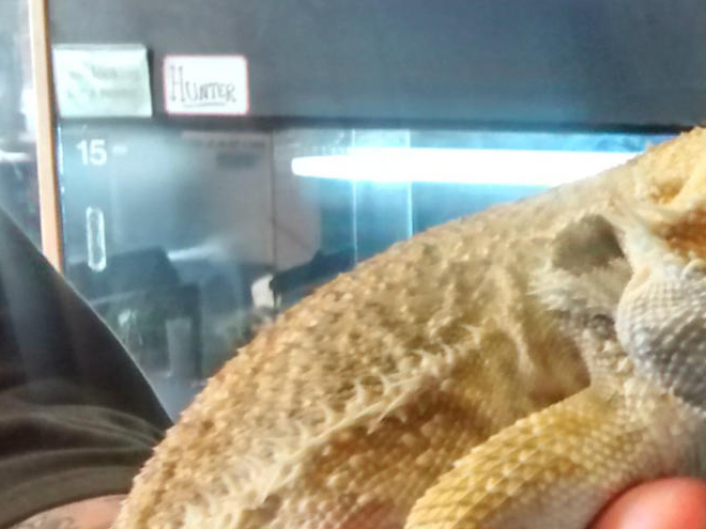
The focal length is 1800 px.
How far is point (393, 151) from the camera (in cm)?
132.1
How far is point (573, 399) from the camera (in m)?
0.65
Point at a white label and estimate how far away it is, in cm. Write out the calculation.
Location: (103, 81)
Opposite edges: (52, 76), (150, 88)
Span in pixels = √((150 − 52)² + (88 − 76)²) = 99 px
Actual span ≈ 7.5 cm
Depth = focal length × actual span ÷ span in pixels = 1800 × 7.5 ÷ 99 = 136.4 cm
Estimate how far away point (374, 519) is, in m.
0.65
